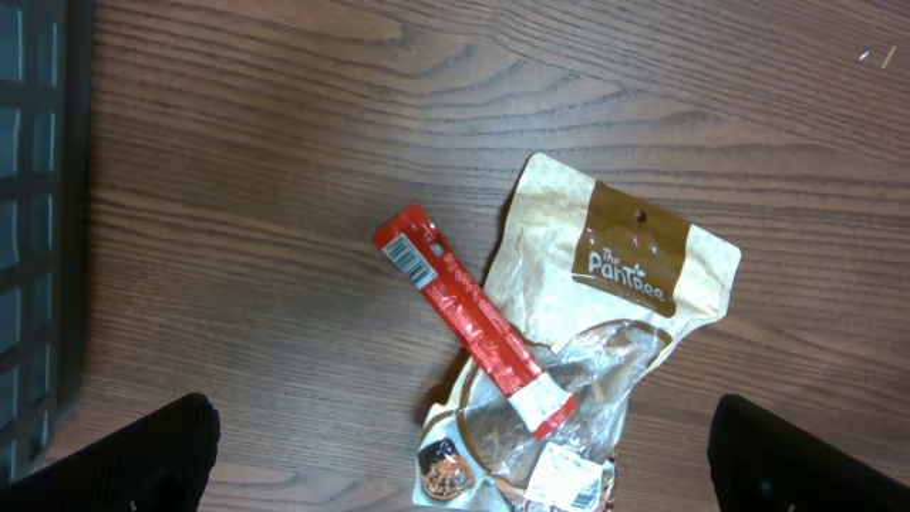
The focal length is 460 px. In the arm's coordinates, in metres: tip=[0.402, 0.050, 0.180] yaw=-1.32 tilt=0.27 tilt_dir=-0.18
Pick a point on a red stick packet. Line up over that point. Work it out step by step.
Red stick packet: pixel (408, 239)
Spot straight below the gripper: (420, 252)
Error right in the picture ≈ -0.007 m
Error up in the picture ≈ 0.008 m
Picture right, in the arm's axes = (cos(yaw), sin(yaw)) = (cos(-1.32), sin(-1.32)) = (0.248, -0.969)
Picture up, in the arm's axes = (-sin(yaw), cos(yaw)) = (0.969, 0.248)
Move = error right · picture right + error up · picture up = -0.007 · (0.248, -0.969) + 0.008 · (0.969, 0.248) = (0.006, 0.009) m
Target = tip + move = (0.402, 0.050) + (0.006, 0.009) = (0.408, 0.059) m
Distance to move = √(0.006² + 0.009²) = 0.011 m
Lined up before moving (within 0.02 m)? 0.011 < 0.02, so yes
